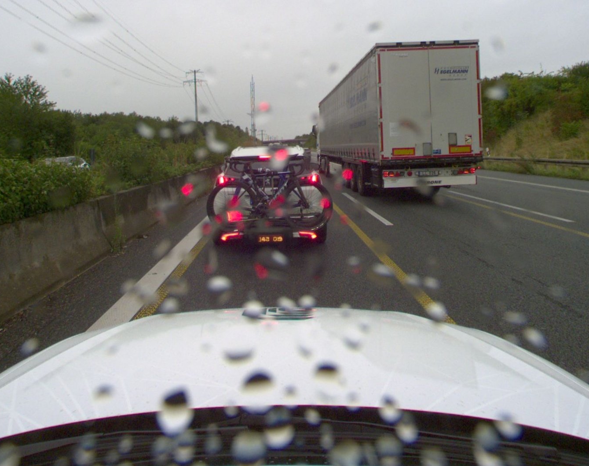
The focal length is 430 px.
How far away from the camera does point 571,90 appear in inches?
1388

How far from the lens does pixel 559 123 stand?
28.2m

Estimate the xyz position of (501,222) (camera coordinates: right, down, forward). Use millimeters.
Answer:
(3924, -244, 8509)

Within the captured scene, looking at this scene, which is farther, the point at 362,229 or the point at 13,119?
the point at 13,119

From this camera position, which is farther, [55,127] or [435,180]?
[55,127]

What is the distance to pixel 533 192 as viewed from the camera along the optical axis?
44.6 feet

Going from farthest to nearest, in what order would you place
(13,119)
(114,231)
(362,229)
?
(13,119) → (362,229) → (114,231)

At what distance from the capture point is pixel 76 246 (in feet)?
18.0

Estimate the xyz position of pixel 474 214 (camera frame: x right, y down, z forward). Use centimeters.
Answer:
(400, -46, 991)

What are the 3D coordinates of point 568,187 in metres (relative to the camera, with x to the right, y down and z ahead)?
(9.15, -1.59, 14.85)

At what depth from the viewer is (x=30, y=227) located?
15.0 feet

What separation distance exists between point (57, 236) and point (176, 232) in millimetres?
2850

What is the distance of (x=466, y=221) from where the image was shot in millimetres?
8770

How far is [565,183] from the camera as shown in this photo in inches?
652

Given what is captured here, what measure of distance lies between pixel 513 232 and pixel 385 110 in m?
4.04

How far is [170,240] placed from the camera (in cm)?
723

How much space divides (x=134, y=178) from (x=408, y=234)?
18.2 ft

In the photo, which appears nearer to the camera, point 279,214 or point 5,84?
point 279,214

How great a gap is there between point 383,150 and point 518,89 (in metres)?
34.1

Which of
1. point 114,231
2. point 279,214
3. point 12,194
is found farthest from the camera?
point 114,231

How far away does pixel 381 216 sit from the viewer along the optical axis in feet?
30.9

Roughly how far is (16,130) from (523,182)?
4015 cm

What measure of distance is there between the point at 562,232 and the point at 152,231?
724 cm
